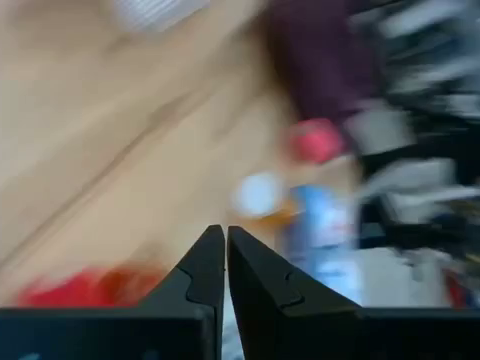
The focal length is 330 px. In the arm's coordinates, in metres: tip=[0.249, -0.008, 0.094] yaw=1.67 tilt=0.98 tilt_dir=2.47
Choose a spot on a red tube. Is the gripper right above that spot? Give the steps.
Red tube: at (90, 288)
Where the gripper would land: (78, 256)
Gap right in the picture ≈ 0.008 m
Gap up in the picture ≈ -0.018 m
Picture right, in the arm's axes = (cos(yaw), sin(yaw)) = (cos(1.67), sin(1.67)) = (-0.099, 0.995)
Picture up, in the arm's axes = (-sin(yaw), cos(yaw)) = (-0.995, -0.099)
Move = gap right × picture right + gap up × picture up = 0.008 × (-0.099, 0.995) + (-0.018) × (-0.995, -0.099) = (0.017, 0.010) m
New position = tip + move = (0.249, -0.008) + (0.017, 0.010) = (0.266, 0.002) m
Length of the move = √(0.017² + 0.010²) = 0.01972 m
Lined up (within 0.02 m)? 0.01972 < 0.02, so yes
